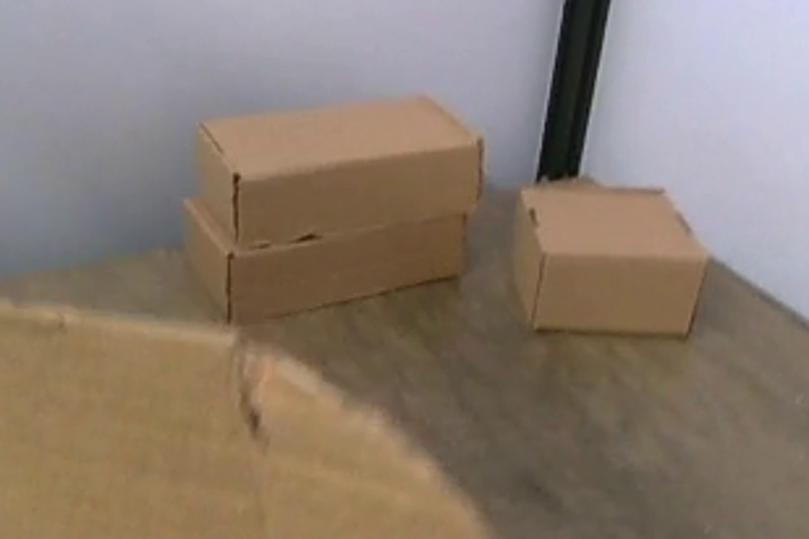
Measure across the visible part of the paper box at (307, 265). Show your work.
Physical size ≈ 19.6 cm
Edges: (189, 258), (458, 274)
Size in pixels = √((458 − 189)² + (274 − 258)²) = 269 px
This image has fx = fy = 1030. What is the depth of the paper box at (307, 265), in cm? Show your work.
Distance = focal length × physical size ÷ size in pixels = 1030 × 19.6 ÷ 269 = 75.0 cm
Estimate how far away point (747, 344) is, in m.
0.705
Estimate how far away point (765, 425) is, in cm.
62.8
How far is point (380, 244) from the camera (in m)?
0.711
